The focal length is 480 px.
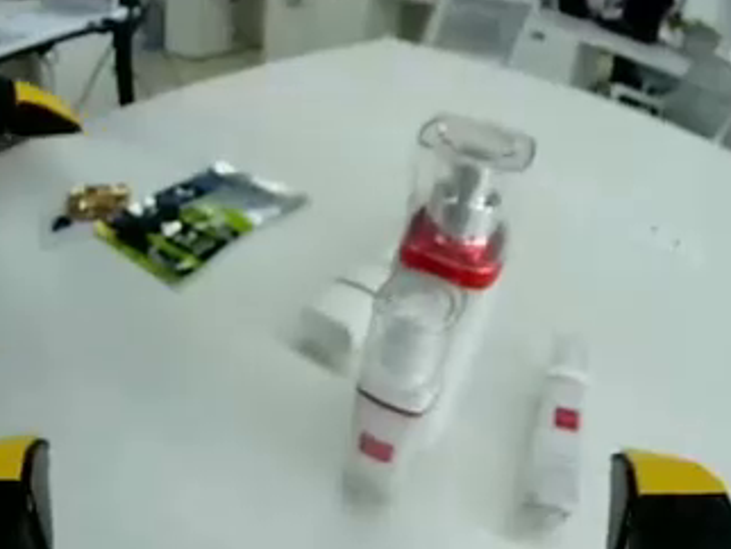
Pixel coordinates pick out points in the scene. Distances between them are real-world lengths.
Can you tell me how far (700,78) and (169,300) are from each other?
7.291 feet

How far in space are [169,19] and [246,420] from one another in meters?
3.735

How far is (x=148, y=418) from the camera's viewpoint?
0.234m

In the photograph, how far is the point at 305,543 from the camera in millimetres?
195

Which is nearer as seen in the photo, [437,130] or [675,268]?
[437,130]

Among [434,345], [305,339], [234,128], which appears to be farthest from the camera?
[234,128]

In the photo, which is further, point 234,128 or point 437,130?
point 234,128

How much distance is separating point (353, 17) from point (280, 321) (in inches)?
96.82

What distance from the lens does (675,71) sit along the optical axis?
1.756 meters

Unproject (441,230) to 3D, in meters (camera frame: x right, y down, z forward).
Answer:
(0.026, -0.015, 0.165)

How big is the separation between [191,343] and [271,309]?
0.192 feet

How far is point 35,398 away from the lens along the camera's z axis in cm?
22.6

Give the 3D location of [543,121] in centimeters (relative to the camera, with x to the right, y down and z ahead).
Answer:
(28.7, -23.7, 70.2)

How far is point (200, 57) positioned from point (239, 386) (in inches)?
143.57

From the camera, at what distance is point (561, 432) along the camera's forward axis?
0.225m

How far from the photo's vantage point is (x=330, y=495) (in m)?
0.216

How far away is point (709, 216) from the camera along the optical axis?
510 millimetres

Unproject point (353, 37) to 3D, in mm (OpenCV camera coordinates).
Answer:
(-54, -1280, 2384)

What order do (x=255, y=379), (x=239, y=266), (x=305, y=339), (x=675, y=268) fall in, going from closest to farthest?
(x=255, y=379)
(x=305, y=339)
(x=239, y=266)
(x=675, y=268)

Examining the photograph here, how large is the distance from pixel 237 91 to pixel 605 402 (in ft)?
2.071

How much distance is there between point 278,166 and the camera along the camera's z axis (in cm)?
47.8

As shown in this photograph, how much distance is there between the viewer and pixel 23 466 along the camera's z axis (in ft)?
0.261

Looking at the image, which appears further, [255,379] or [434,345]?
[255,379]
